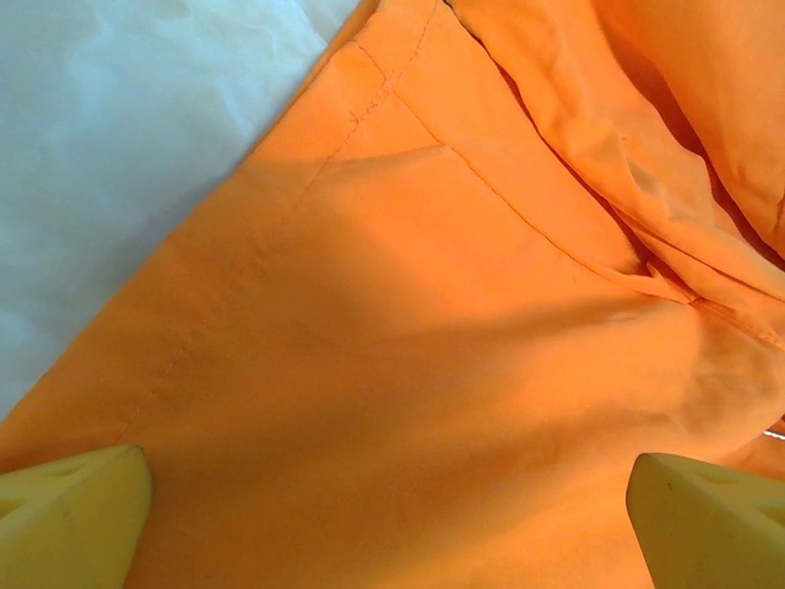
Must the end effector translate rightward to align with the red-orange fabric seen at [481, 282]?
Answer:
yes
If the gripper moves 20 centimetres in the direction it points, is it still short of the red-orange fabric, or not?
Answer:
no
